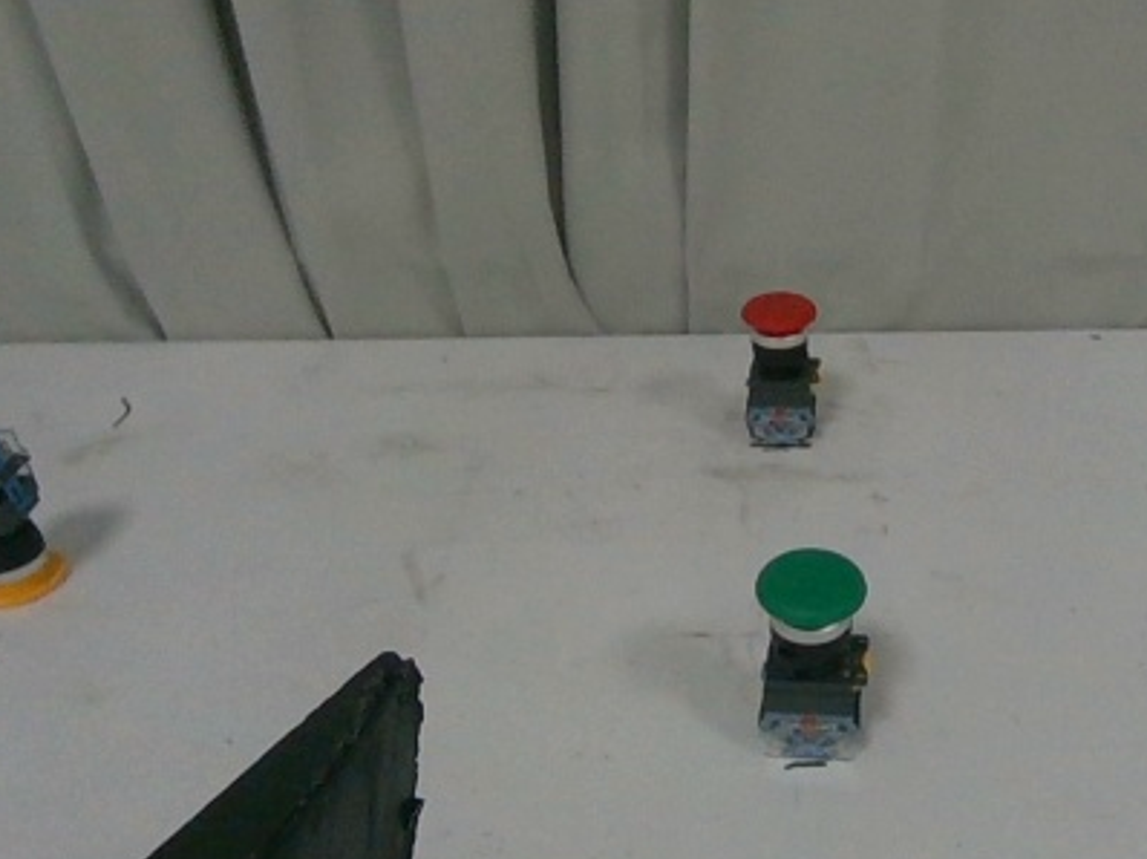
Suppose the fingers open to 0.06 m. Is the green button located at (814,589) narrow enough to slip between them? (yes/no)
Yes

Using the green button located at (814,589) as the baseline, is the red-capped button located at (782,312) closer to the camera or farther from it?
Farther

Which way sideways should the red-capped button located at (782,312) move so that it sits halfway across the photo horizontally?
Left

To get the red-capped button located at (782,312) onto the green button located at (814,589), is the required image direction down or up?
Down

